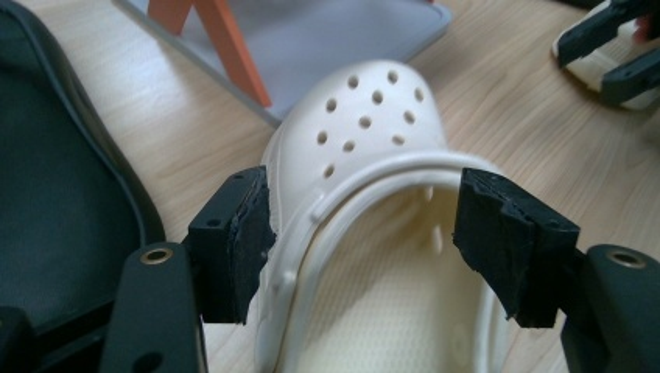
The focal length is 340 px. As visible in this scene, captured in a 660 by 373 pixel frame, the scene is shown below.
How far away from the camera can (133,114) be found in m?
0.240

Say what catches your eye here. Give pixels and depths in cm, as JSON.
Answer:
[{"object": "clog", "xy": [366, 132], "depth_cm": 17.2}]

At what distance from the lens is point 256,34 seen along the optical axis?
29.3 centimetres

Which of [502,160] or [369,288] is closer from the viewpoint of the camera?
[369,288]

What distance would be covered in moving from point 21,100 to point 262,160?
0.156 meters

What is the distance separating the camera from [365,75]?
0.196 metres

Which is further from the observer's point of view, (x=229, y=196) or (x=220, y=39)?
(x=220, y=39)

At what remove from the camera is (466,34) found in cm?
35.5

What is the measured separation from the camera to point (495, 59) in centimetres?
33.7

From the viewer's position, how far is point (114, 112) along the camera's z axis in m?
0.238

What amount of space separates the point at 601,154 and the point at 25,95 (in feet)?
1.412

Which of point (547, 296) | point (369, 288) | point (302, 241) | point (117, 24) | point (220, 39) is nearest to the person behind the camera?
point (547, 296)

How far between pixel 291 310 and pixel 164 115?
0.623ft

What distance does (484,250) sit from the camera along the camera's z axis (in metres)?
0.086

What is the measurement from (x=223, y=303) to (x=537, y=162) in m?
0.274

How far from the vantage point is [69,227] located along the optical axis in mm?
173

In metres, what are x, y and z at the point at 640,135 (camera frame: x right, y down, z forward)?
(0.280, -0.046, 0.302)

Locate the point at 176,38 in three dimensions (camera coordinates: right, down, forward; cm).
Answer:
(-12.5, -12.2, 27.4)
